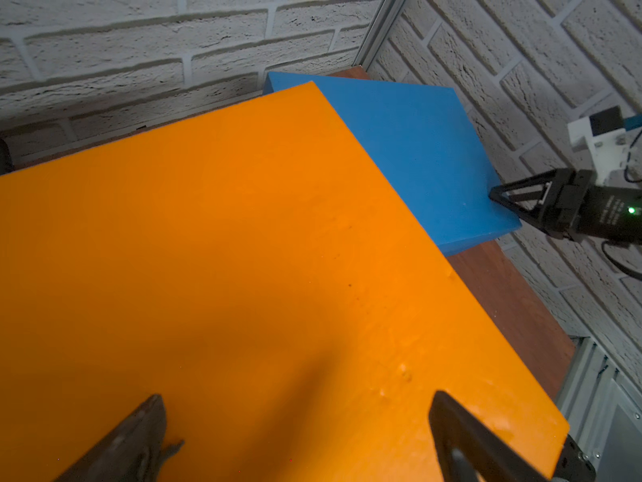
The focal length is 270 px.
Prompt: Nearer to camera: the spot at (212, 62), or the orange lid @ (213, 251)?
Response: the orange lid @ (213, 251)

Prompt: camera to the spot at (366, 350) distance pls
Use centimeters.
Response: 12.9 cm

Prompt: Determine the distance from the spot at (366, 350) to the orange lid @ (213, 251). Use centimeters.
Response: 8.4 cm

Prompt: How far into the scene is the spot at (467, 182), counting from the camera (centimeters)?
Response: 42.0 cm

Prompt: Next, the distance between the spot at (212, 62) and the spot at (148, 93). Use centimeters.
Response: 10.5 cm

